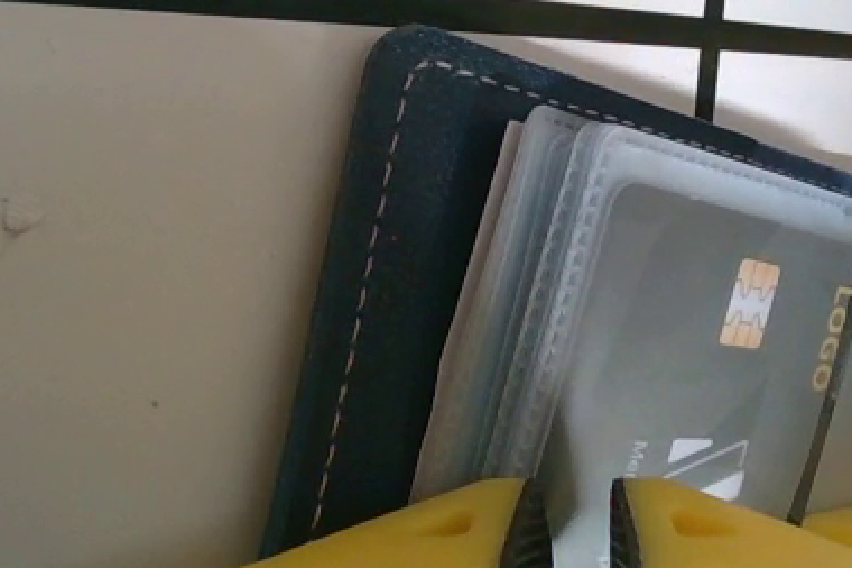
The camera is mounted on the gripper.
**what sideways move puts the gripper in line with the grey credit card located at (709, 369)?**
0.017 m to the right

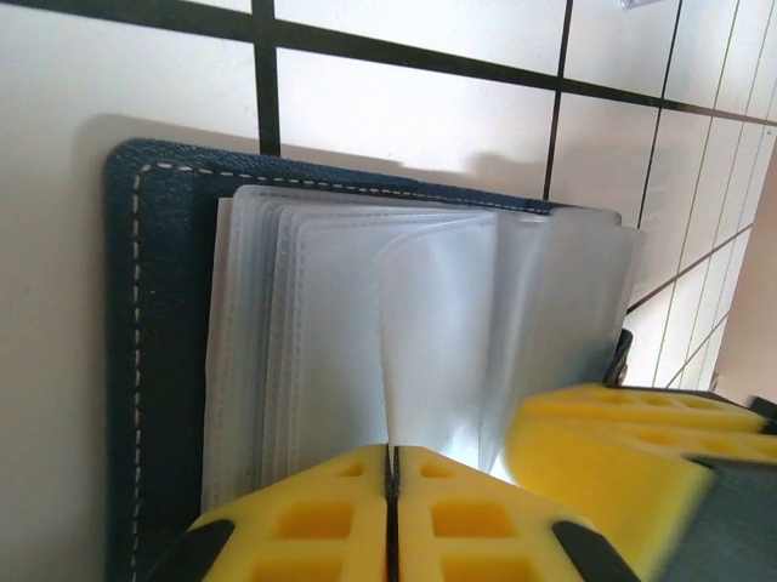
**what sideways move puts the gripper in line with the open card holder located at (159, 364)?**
0.034 m to the left

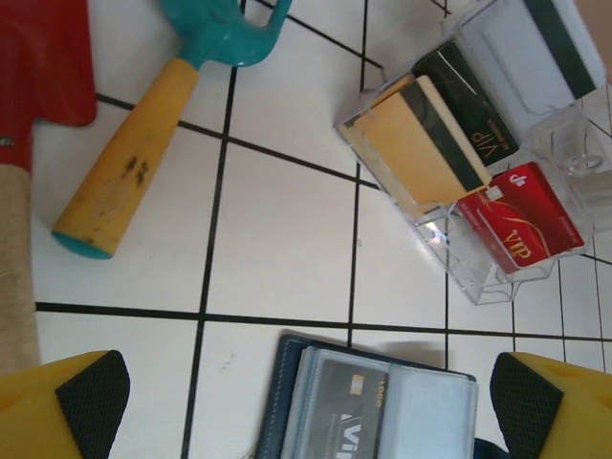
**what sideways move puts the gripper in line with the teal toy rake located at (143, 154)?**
0.072 m to the left

